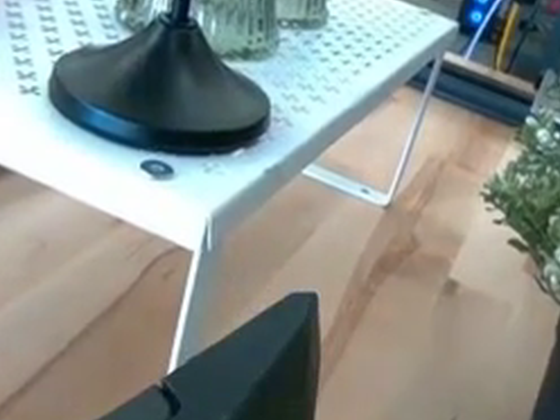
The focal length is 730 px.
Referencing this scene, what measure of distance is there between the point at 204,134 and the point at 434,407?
0.195m

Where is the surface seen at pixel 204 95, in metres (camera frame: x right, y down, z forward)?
(-0.023, -0.036, 0.237)

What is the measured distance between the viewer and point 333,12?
1.317 ft

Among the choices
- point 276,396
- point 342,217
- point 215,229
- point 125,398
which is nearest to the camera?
point 276,396

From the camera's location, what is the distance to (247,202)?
22.2cm

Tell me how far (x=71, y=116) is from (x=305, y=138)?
77 mm

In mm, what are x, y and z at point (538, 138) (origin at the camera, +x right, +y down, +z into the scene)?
(100, -28, 272)

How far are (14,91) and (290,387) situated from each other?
7.30 inches

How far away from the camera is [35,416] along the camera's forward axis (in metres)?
0.311

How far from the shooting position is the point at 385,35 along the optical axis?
1.272 feet

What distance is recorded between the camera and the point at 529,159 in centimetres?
27.8

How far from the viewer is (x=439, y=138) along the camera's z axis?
61.4 cm

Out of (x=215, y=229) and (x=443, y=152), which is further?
(x=443, y=152)

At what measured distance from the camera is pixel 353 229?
466mm

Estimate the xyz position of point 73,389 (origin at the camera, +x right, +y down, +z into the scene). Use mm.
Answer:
(-85, 75, 327)

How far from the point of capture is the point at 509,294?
445 mm

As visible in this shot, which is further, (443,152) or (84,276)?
(443,152)

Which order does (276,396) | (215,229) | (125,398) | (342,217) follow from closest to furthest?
(276,396)
(215,229)
(125,398)
(342,217)

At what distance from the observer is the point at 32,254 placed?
0.397 m

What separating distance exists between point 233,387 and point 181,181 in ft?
0.466

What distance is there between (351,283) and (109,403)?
0.152 metres

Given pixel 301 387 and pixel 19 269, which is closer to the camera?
pixel 301 387

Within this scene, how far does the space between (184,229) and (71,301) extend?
0.187m
